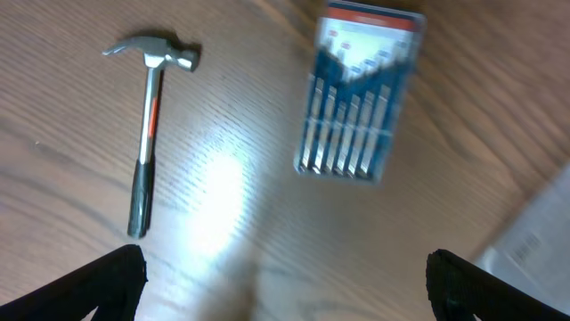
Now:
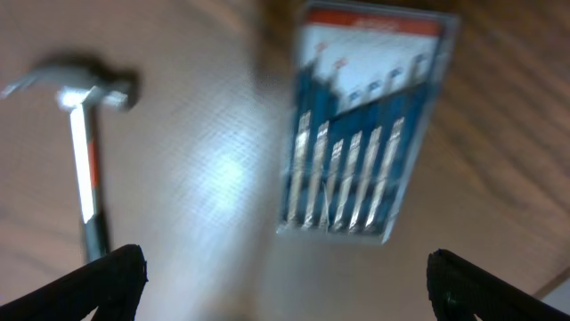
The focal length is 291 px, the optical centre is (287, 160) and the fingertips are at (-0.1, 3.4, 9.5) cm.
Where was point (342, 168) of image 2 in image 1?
[345, 123]
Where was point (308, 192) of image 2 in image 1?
[319, 142]
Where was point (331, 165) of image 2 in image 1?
[337, 121]
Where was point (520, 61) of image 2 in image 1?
[466, 49]
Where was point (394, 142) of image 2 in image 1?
[383, 105]
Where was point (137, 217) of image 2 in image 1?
[181, 164]
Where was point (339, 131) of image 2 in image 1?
[343, 95]
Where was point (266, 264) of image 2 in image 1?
[281, 208]
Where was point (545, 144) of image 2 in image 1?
[488, 112]
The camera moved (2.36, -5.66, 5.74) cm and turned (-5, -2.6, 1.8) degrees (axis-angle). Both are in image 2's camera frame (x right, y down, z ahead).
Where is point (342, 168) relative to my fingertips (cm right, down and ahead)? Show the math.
In image 1: (345, 123)
Lens distortion: small
With the camera's turn undone = (345, 123) rotated by (5, 2.6, -1.8) degrees = (358, 94)
Parallax in y = 94 - 168 = -74 px
Pixels from centre = 94 - 160 = -66 px
Depth = (focal length · move down - pixels from centre · move ahead) / parallax = (291 · (-5.66) - (-66) · 5.74) / (-74) = (-1647.06 - (-378.84)) / (-74) = -1268.22 / (-74) = 17.1 cm
Right of the camera = (x - centre x) · depth / focal length = (342 - 287) · 17.1 / 291 = 3.2 cm
Down from the camera = (y - centre y) · depth / focal length = (168 - 160) · 17.1 / 291 = 0.5 cm
Offset = (right, down, depth) - fingertips = (3.2, 0.5, 17.1) - (-0.1, 3.4, 9.5) = (3.3, -2.9, 7.6) cm
Is that point where the fingertips would close? no
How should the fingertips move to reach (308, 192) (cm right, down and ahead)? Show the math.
In image 1: (319, 142)
Lens distortion: small
With the camera's turn undone = (319, 142) rotated by (5, 2.6, -1.8) degrees = (332, 115)
Parallax in y = 115 - 192 = -77 px
Pixels from centre = 115 - 160 = -45 px
Depth = (focal length · move down - pixels from centre · move ahead) / parallax = (291 · (-5.66) - (-45) · 5.74) / (-77) = (-1647.06 - (-258.3)) / (-77) = -1388.76 / (-77) = 18.0 cm
Right of the camera = (x - centre x) · depth / focal length = (308 - 287) · 18.0 / 291 = 1.3 cm
Down from the camera = (y - centre y) · depth / focal length = (192 - 160) · 18.0 / 291 = 2.0 cm
Offset = (right, down, depth) - fingertips = (1.3, 2.0, 18.0) - (-0.1, 3.4, 9.5) = (1.4, -1.4, 8.5) cm
Is that point where the fingertips would close? no
